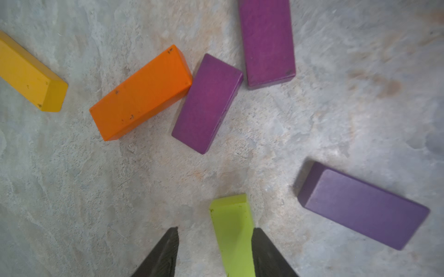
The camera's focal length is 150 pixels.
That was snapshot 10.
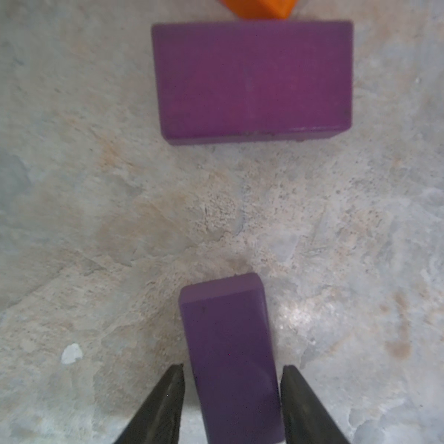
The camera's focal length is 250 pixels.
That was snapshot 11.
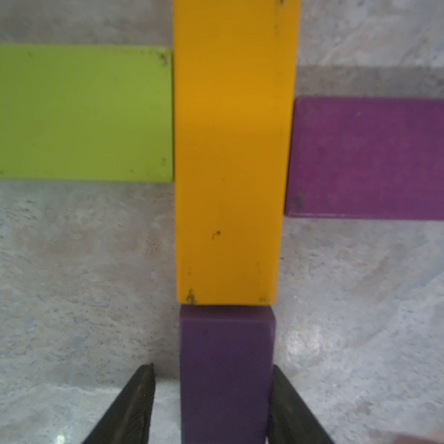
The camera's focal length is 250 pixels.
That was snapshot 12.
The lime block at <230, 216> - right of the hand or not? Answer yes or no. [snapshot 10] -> yes
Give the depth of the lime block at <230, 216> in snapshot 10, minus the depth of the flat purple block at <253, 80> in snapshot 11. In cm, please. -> 3.8 cm
